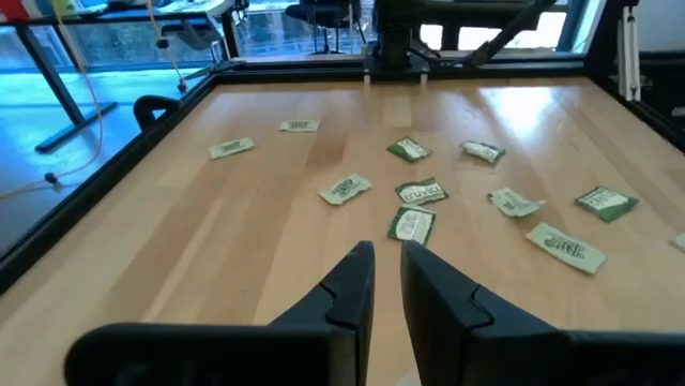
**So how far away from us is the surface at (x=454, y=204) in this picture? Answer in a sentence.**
Seen from the camera, the surface at (x=454, y=204) lies at a depth of 0.375m.

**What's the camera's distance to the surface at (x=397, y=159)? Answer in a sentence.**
Looking through the camera, the surface at (x=397, y=159) is about 0.452m away.

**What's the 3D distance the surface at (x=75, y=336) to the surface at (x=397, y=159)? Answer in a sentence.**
From the surface at (x=75, y=336) to the surface at (x=397, y=159) it is 0.370m.

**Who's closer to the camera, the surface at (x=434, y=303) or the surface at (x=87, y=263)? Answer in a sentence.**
When the surface at (x=434, y=303) and the surface at (x=87, y=263) are compared by distance to the camera, the closer is the surface at (x=434, y=303).

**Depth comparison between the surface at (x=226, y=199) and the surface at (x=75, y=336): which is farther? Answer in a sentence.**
Of the surface at (x=226, y=199) and the surface at (x=75, y=336), the one farther from the camera is the surface at (x=226, y=199).

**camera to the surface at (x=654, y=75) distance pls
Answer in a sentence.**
The surface at (x=654, y=75) has a depth from the camera of 0.606m.

